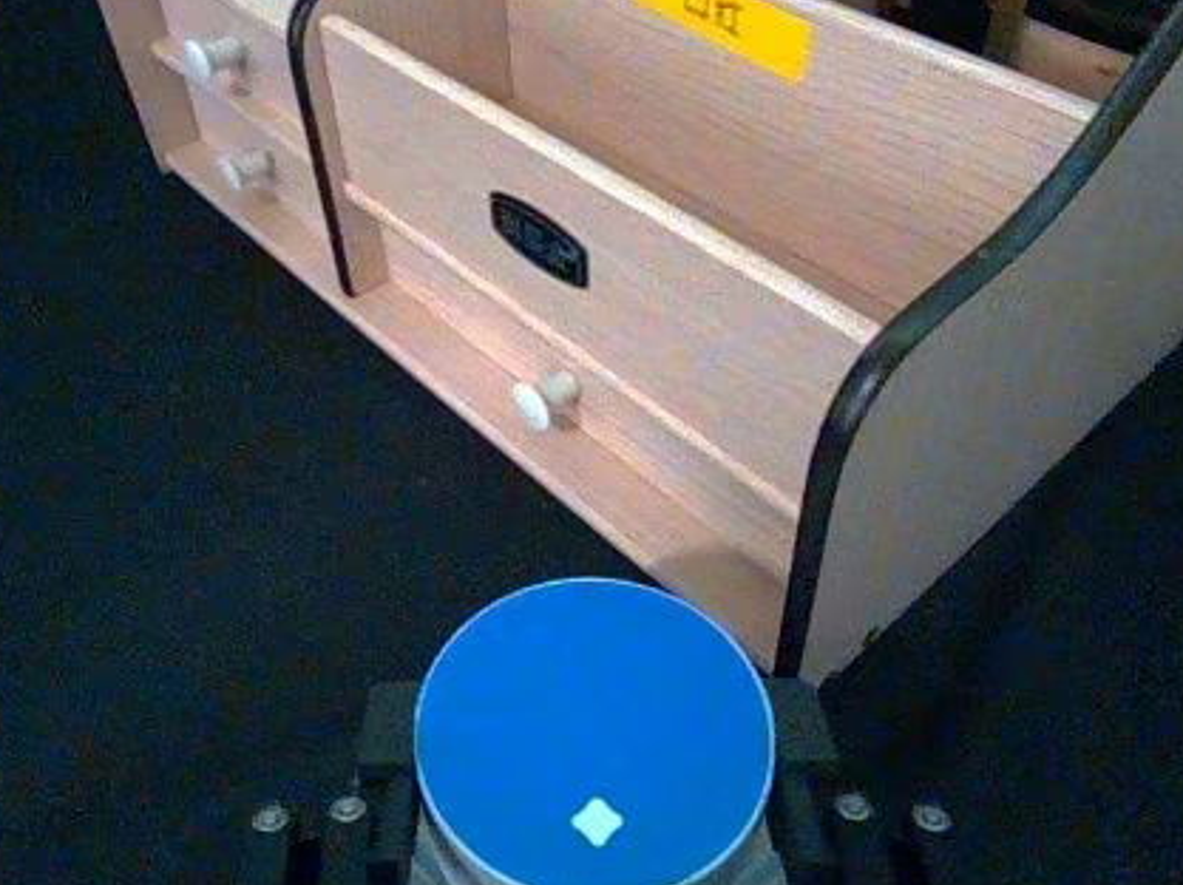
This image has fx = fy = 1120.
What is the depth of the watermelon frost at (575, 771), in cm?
13.5
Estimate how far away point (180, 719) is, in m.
0.234
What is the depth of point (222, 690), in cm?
23.8
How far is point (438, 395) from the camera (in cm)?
29.7
